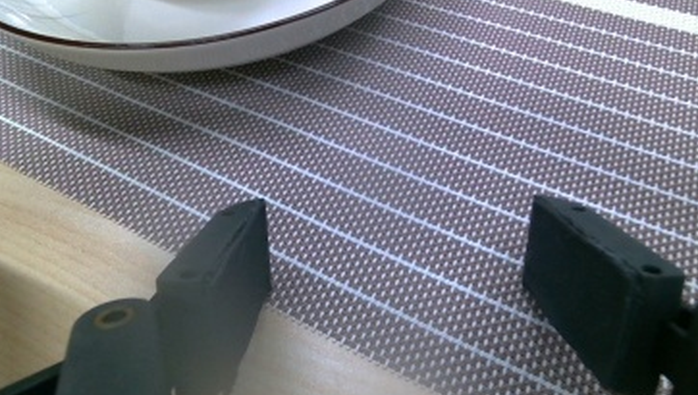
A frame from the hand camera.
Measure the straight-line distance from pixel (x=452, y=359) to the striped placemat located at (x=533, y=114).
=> Straight line: 8.2 centimeters.
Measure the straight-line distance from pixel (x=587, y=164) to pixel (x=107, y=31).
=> Straight line: 16.7 centimeters.
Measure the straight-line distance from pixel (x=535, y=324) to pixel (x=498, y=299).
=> Straight line: 1.0 centimeters.
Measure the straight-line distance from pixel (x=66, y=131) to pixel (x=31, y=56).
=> Straight line: 4.6 centimeters.
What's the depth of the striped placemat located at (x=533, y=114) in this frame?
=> 13.2 centimeters, roughly.
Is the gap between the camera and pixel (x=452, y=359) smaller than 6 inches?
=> Yes.
